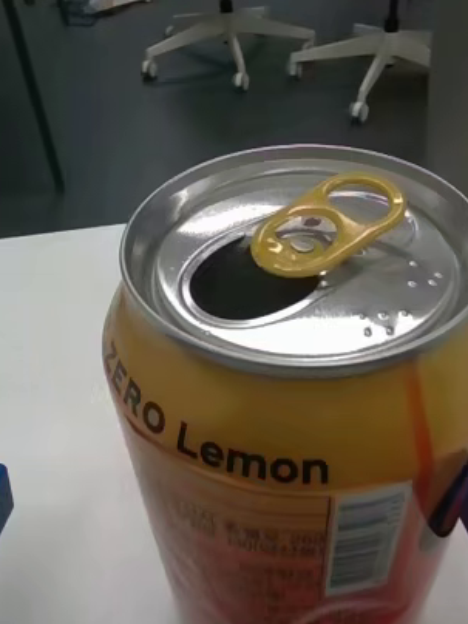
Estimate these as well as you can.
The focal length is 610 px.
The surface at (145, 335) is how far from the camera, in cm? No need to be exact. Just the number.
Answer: 8
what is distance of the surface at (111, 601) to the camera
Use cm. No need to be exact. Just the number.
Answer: 18
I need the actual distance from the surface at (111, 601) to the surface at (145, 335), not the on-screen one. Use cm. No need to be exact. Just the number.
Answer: 13
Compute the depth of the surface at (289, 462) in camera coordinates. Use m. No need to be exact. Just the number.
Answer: 0.08
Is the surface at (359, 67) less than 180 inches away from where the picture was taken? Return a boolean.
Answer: True
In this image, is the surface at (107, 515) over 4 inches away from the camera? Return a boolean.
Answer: True
